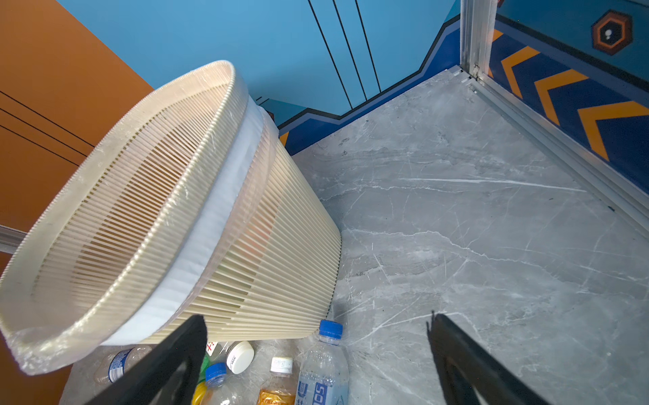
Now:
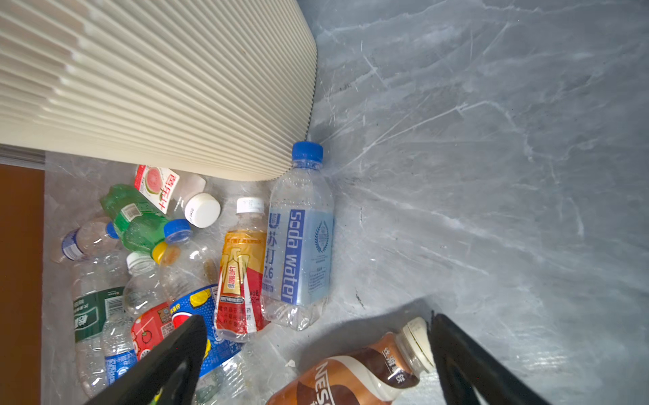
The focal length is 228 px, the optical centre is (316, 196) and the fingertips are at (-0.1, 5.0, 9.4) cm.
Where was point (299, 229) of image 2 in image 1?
[322, 403]
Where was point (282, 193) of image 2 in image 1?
[310, 365]
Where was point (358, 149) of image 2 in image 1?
[369, 328]
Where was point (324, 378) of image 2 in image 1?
out of view
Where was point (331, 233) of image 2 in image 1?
[346, 403]
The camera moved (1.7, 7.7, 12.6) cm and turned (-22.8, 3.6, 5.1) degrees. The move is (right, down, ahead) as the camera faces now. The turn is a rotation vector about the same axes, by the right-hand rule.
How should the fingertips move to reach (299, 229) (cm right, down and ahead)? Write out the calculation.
In image 1: (322, 403)
Lens distortion: small, but non-square pixels can throw off triangulation
Depth: about 20.5 cm
Right of the camera: about -1.5 cm
Down from the camera: about 2.8 cm
From the fingertips = (right, down, depth) - fingertips = (-1.5, 2.8, 20.5) - (-0.1, 5.0, 9.4) = (-1.4, -2.2, 11.1) cm
Between the fingers? no
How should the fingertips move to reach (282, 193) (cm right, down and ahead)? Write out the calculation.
In image 1: (310, 365)
Lens distortion: small, but non-square pixels can throw off triangulation
Depth: about 22.1 cm
Right of the camera = (x - centre x) * depth / focal length = (282 - 316) * 22.1 / 228 = -3.3 cm
Down from the camera = (y - centre y) * depth / focal length = (193 - 196) * 22.1 / 228 = -0.3 cm
From the fingertips = (right, down, depth) - fingertips = (-3.3, -0.3, 22.1) - (-0.1, 5.0, 9.4) = (-3.2, -5.3, 12.7) cm
Between the fingers? no
